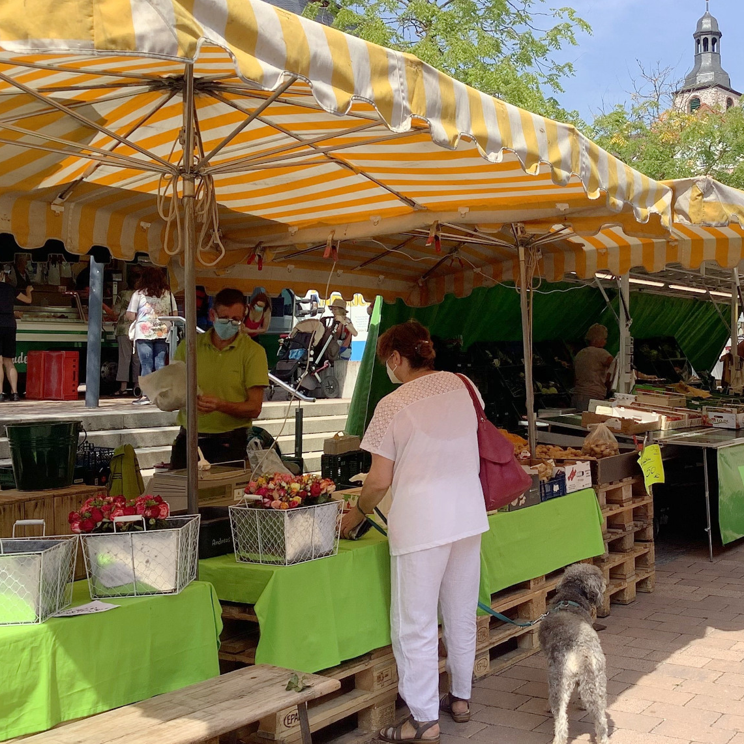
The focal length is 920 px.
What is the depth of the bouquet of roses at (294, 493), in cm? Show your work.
Edges: (244, 489), (331, 493)
True size ≈ 34.8 cm
Apparent size = √((331 - 244)² + (493 - 489)²) = 87 px
Depth = focal length · true size / apparent size = 920 · 34.8 / 87 = 368.0 cm
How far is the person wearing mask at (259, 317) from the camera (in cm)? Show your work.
Edges: (265, 294), (251, 337)
True size ≈ 37.2 cm
Apparent size = √((265 - 251)² + (337 - 294)²) = 45 px
Depth = focal length · true size / apparent size = 920 · 37.2 / 45 = 760.5 cm
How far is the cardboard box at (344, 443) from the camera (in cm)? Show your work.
Edges: (323, 447), (361, 439)
True size ≈ 26.1 cm
Apparent size = √((361 - 323)² + (447 - 439)²) = 39 px
Depth = focal length · true size / apparent size = 920 · 26.1 / 39 = 615.7 cm
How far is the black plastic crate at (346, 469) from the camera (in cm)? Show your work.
Edges: (321, 467), (370, 467)
True size ≈ 32.5 cm
Apparent size = 370 - 321 = 49 px
Depth = focal length · true size / apparent size = 920 · 32.5 / 49 = 610.2 cm
